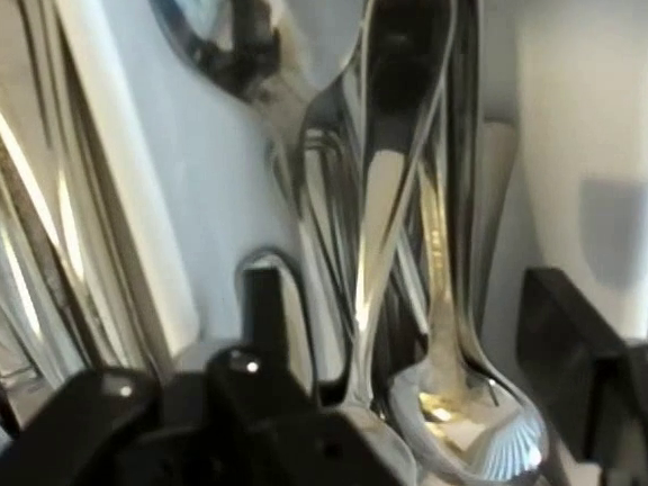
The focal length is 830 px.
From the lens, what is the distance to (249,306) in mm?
152

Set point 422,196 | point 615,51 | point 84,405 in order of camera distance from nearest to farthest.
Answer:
point 84,405 → point 615,51 → point 422,196

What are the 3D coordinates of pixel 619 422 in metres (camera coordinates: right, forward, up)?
(0.042, 0.121, -0.026)

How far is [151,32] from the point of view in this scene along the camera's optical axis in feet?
0.460

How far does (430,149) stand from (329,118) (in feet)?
0.074

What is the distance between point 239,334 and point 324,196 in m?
0.034

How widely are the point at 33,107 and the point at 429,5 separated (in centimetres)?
7.9

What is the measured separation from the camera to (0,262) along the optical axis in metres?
0.179

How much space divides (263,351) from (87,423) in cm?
3.4

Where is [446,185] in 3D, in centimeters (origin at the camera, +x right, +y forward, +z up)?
(2.5, 17.7, 1.2)

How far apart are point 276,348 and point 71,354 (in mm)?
74

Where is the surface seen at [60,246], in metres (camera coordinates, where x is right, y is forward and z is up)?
(-0.056, 0.172, -0.001)

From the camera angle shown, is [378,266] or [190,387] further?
[378,266]

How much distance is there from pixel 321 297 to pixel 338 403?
29mm

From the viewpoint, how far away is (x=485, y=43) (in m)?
0.167

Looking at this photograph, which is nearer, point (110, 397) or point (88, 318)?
point (110, 397)

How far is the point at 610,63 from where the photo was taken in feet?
0.502

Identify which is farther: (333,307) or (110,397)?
(333,307)

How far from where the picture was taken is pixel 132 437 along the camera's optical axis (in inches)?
4.29

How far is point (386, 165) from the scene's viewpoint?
6.64 inches

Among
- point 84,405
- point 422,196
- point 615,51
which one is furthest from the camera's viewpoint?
point 422,196

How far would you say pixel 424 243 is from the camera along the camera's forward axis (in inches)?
7.19

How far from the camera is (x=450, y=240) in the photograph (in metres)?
0.184
